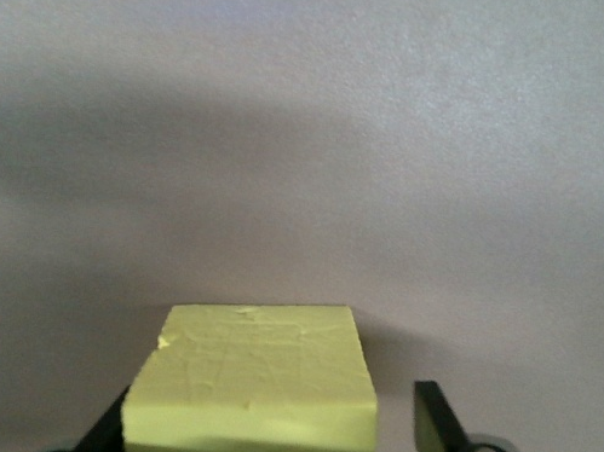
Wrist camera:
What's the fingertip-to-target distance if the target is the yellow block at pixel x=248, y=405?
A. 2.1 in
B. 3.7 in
A.
